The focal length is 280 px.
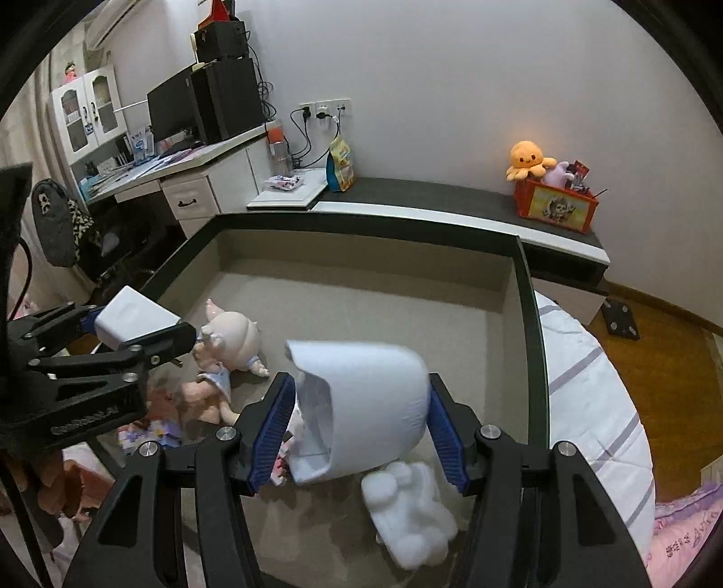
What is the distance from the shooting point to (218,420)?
147mm

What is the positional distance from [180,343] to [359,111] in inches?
47.05

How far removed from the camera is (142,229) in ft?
4.43

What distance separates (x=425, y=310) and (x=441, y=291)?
0.074 ft

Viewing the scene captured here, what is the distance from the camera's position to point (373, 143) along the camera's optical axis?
1058mm

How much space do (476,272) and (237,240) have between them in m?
0.22

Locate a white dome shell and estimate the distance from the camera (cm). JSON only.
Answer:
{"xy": [366, 407], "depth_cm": 8.7}

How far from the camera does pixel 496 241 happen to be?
182mm

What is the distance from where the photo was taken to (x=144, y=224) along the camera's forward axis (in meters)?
1.37

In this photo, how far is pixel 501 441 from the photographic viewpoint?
0.07 meters

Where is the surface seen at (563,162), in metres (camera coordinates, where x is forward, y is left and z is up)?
(0.731, -0.793, 0.564)

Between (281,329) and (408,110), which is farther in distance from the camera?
(408,110)

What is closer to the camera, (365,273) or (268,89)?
(365,273)

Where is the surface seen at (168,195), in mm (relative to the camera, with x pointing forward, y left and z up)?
(888, 769, 471)

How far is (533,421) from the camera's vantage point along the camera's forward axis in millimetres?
99

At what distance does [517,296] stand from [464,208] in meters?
0.90

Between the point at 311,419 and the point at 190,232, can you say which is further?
the point at 190,232

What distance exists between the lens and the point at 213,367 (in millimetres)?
150
